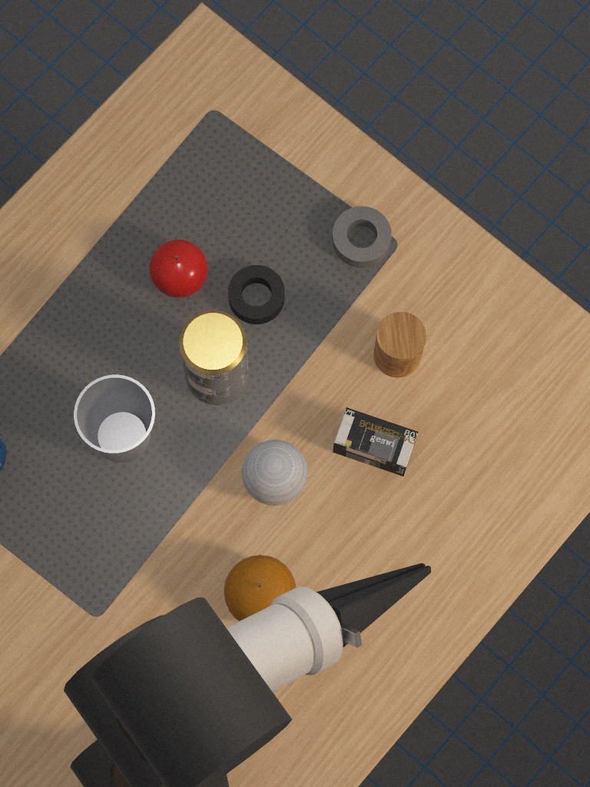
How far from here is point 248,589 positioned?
178.5 cm

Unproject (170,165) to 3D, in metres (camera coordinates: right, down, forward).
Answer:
(-0.133, -0.244, 1.970)

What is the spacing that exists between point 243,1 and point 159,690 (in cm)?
163.3

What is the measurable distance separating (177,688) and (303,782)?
578 mm

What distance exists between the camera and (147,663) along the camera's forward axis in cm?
126.3

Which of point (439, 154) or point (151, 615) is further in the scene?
point (439, 154)

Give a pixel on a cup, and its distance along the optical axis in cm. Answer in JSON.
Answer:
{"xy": [115, 417], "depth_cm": 189.1}

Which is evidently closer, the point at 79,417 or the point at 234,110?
the point at 79,417

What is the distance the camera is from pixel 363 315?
192.7 centimetres

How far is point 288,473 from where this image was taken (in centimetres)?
181.7

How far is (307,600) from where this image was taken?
1.484 metres

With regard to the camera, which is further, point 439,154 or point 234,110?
point 439,154

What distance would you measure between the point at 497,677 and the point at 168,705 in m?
1.243

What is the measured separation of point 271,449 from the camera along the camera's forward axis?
5.987 ft

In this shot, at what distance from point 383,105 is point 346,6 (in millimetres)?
166

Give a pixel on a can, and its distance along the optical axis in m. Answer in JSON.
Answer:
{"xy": [214, 356], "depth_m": 1.786}

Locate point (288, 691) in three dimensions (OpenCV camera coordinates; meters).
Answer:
(-0.006, 0.296, 1.823)

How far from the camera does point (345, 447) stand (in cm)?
185.0

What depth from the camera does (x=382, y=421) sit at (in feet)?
6.075
